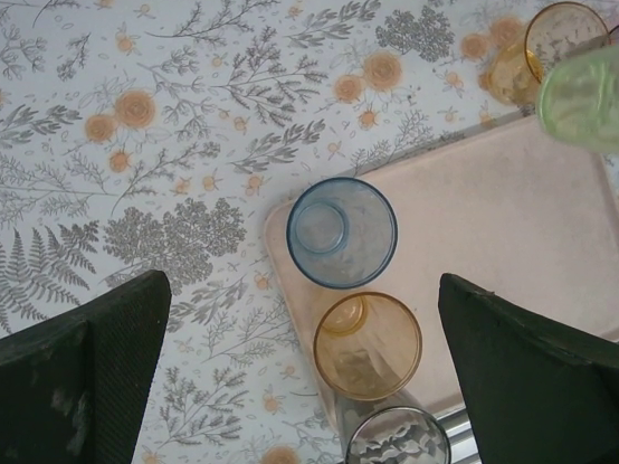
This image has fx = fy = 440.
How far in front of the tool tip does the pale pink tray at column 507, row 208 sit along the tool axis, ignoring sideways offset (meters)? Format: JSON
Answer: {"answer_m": 0.245}
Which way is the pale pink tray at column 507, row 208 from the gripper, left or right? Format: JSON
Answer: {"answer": "right"}
